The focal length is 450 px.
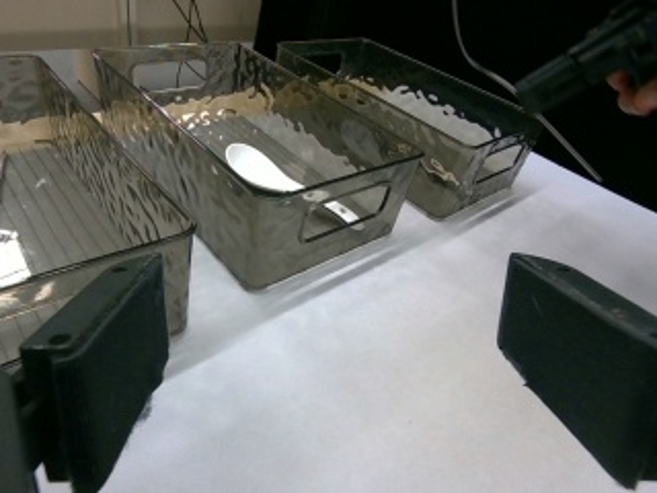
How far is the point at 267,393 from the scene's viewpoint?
24.1 centimetres

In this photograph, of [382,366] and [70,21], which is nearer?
[382,366]

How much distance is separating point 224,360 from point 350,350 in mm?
77

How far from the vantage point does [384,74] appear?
0.583 m

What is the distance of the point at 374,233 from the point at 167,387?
19.9 cm

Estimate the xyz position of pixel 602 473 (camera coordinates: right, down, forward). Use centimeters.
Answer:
(14.8, 12.3, 25.0)

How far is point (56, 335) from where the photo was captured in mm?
64

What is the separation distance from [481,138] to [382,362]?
1.117 feet

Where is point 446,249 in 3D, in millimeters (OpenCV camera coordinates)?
(99, 3, 385)

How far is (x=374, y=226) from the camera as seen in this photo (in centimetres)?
35.4

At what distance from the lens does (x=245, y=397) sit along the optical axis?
236 millimetres

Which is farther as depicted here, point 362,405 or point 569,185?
point 569,185

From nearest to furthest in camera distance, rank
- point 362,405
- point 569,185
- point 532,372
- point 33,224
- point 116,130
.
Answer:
1. point 532,372
2. point 362,405
3. point 33,224
4. point 116,130
5. point 569,185

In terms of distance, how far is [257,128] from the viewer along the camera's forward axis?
484mm

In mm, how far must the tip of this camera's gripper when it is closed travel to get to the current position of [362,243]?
244

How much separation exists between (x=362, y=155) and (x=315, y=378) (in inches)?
8.08

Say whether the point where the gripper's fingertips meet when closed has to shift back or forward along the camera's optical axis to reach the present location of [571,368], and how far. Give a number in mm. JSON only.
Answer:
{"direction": "back", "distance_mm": 33}

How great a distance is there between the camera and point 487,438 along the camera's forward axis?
0.822 feet

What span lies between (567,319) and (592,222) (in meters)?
0.462

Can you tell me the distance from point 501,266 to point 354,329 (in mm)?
163

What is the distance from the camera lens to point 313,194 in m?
0.269

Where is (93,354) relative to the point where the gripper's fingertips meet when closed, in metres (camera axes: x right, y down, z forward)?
(-0.038, 0.009, -0.049)

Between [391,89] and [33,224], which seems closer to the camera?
[33,224]

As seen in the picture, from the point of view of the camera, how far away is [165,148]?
0.323 m

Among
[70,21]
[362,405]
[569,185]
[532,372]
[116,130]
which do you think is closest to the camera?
[532,372]

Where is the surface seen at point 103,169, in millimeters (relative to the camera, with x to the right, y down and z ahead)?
(-156, -53, 298)

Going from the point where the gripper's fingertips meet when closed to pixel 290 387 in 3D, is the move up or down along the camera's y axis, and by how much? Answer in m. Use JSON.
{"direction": "down", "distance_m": 0.071}
